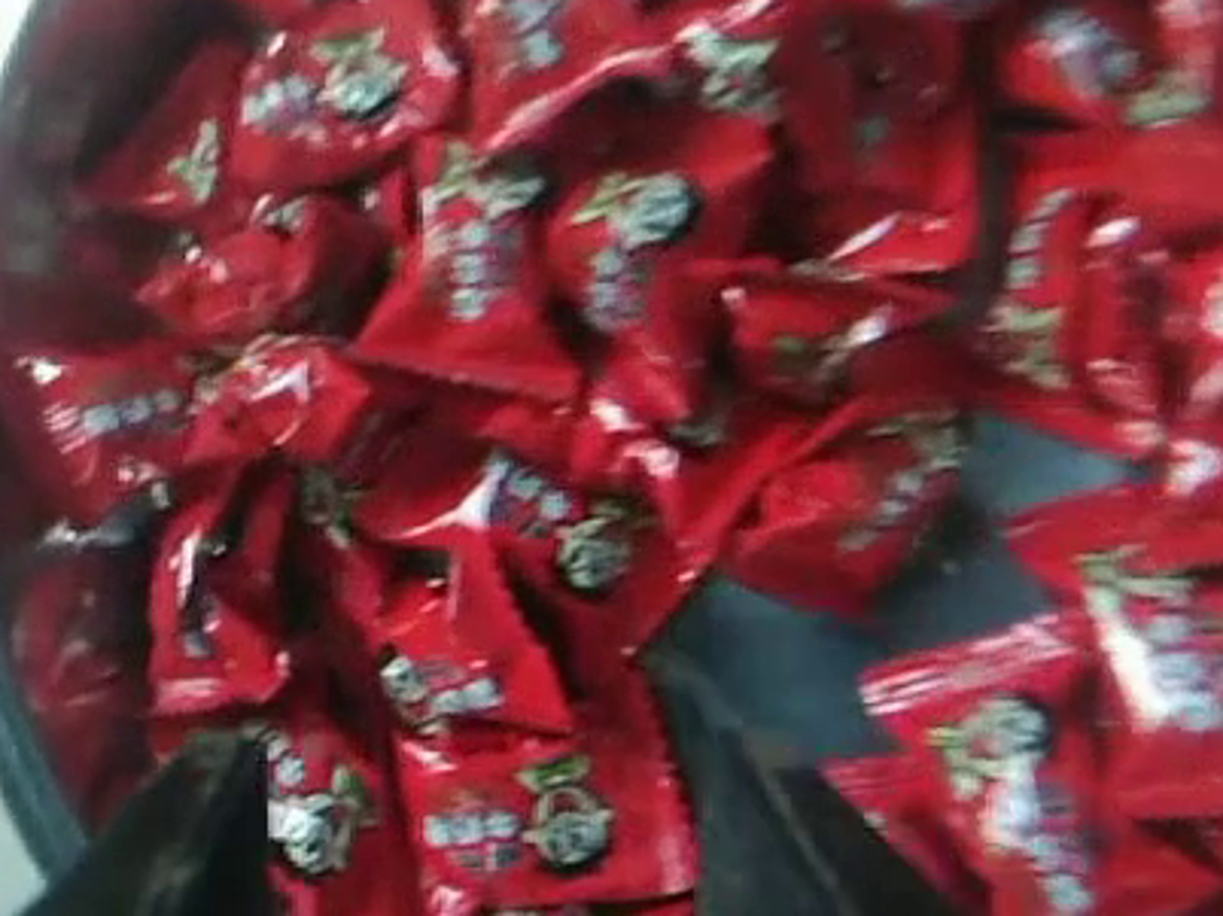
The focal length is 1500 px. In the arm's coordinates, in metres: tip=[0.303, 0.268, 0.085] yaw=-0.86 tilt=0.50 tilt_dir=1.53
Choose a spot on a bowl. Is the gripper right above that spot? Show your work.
Bowl: at (68, 47)
Spot straight below the gripper: (735, 654)
Gap right in the picture ≈ -0.094 m
Gap up in the picture ≈ 0.085 m
Picture right, in the arm's axes = (cos(yaw), sin(yaw)) = (cos(-0.86), sin(-0.86)) = (0.652, -0.758)
Picture up, in the arm's axes = (-sin(yaw), cos(yaw)) = (0.758, 0.652)
Move = gap right × picture right + gap up × picture up = -0.094 × (0.652, -0.758) + 0.085 × (0.758, 0.652) = (0.003, 0.127) m
Goal = tip + move = (0.303, 0.268) + (0.003, 0.127) = (0.306, 0.395) m
Distance to move = √(0.003² + 0.127²) = 0.127 m
Lined up (within 0.02 m)? 0.127 ≥ 0.02, so no
